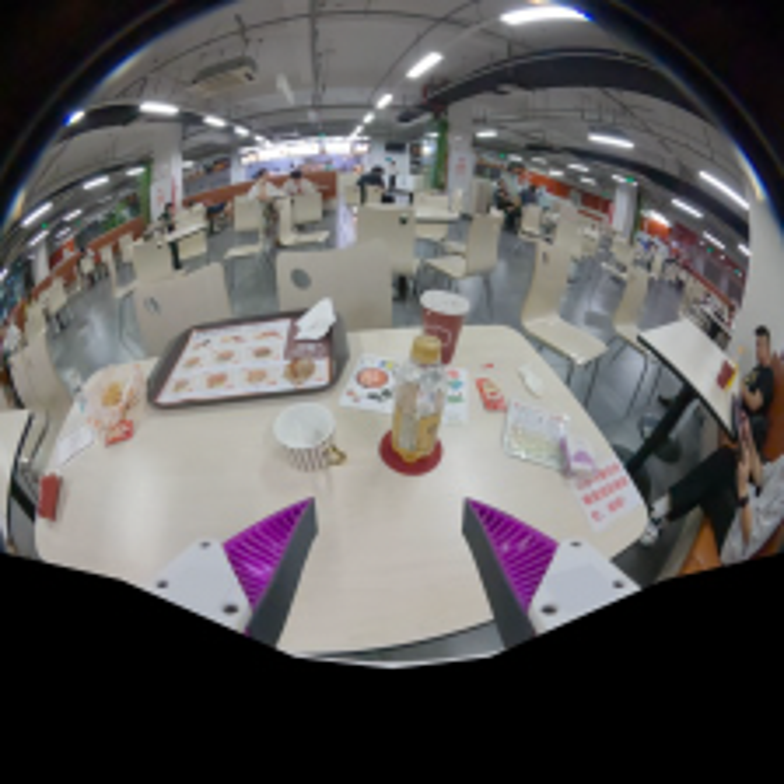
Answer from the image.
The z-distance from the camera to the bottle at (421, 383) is 13 inches.
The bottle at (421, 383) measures 2 inches across.
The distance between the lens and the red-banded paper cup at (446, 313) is 20 inches.
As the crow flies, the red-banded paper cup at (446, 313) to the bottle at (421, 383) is 9 inches.
